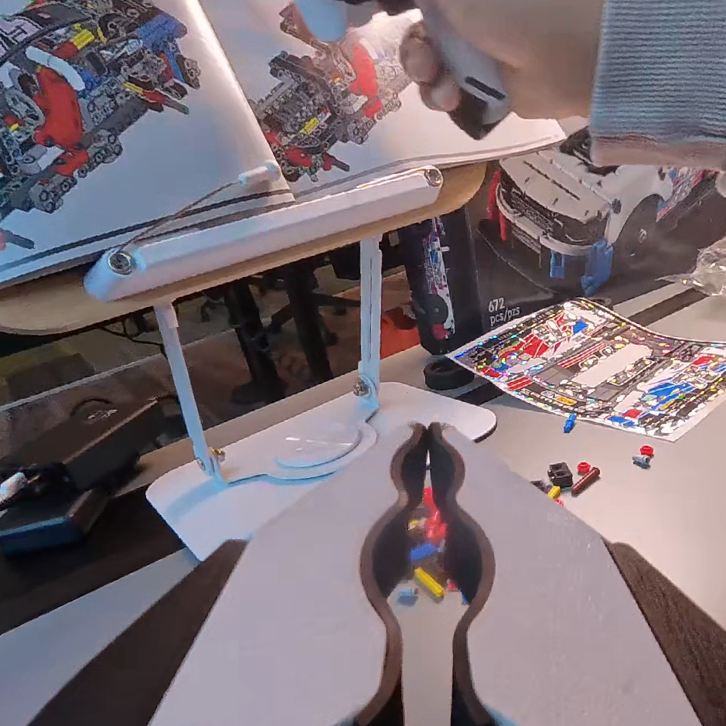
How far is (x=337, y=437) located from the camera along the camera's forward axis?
1.486 feet

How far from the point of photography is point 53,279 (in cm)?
31.9

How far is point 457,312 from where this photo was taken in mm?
587

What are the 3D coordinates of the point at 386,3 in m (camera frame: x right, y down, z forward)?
(0.015, -0.154, 0.318)

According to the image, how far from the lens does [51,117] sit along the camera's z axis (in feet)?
1.040

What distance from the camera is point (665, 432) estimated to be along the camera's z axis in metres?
0.371

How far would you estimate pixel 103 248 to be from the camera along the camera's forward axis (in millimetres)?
313

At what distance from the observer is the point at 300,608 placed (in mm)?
81

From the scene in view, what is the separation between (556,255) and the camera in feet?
1.934

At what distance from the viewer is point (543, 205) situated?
22.51 inches

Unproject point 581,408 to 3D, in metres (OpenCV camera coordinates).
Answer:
(0.158, 0.035, 0.429)
